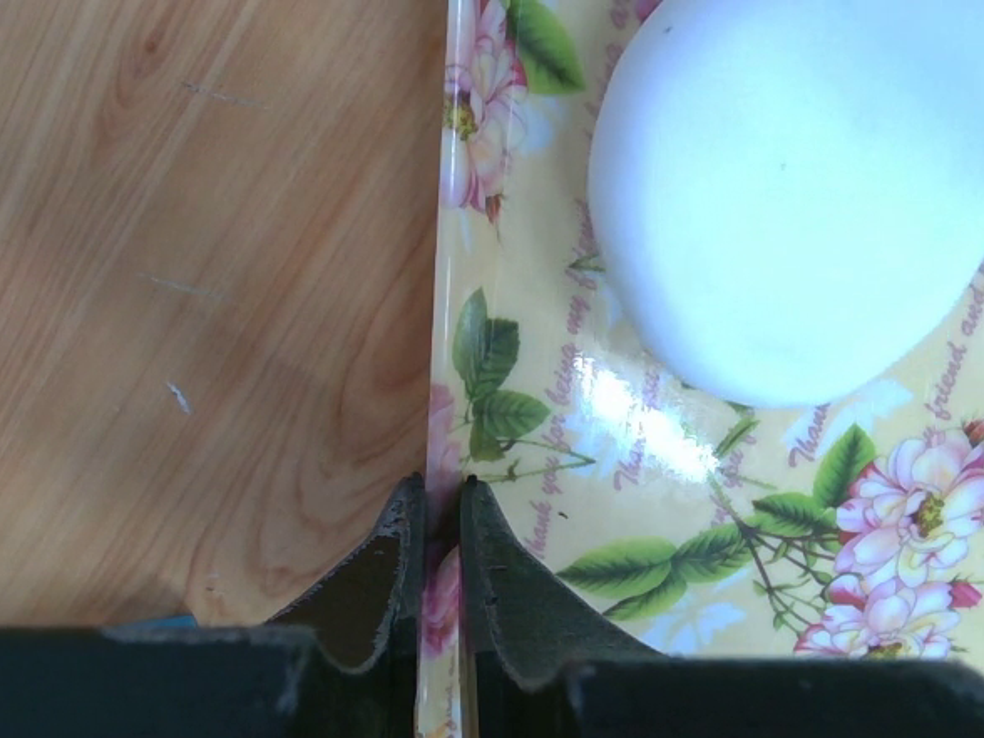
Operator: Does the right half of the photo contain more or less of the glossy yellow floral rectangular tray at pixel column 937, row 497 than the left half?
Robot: more
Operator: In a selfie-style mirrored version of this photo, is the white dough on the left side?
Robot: yes
